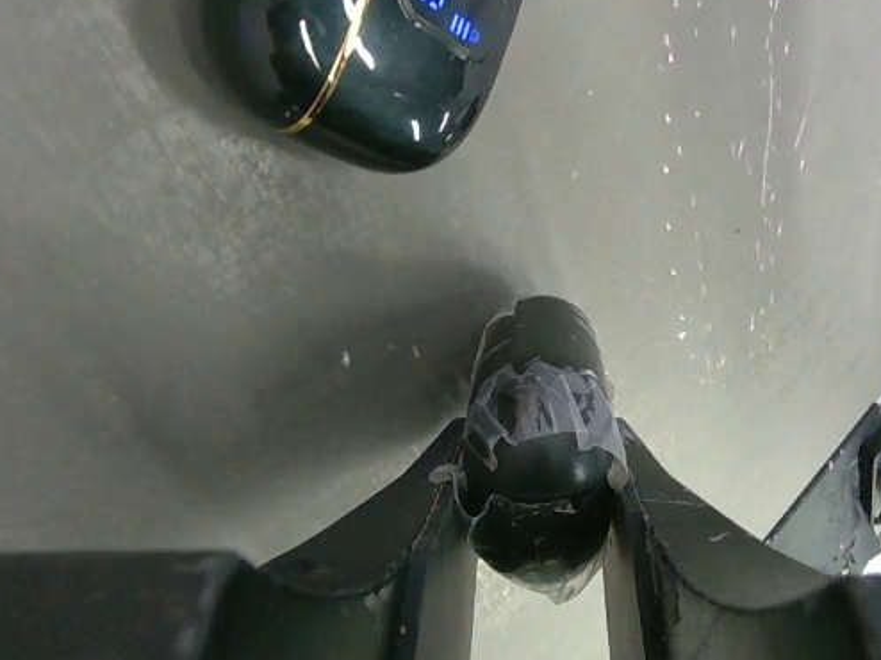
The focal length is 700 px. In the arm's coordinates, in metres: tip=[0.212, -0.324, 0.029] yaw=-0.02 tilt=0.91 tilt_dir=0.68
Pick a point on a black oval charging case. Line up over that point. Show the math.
Black oval charging case: at (357, 33)
Where the gripper would land: (486, 412)
Offset right in the image ≈ -0.041 m
Offset up in the image ≈ 0.076 m
Image right, in the arm's axes = (cos(yaw), sin(yaw)) = (cos(-0.02), sin(-0.02)) = (1.000, -0.020)
Image up, in the arm's axes = (-sin(yaw), cos(yaw)) = (0.020, 1.000)
Move = offset right · image right + offset up · image up = -0.041 · (1.000, -0.020) + 0.076 · (0.020, 1.000) = (-0.039, 0.077) m
New position = tip + move = (0.212, -0.324) + (-0.039, 0.077) = (0.173, -0.247) m
Length of the move = √((-0.039)² + 0.077²) = 0.086 m
Lined up before moving (within 0.02 m)? 0.086 ≥ 0.02, so no
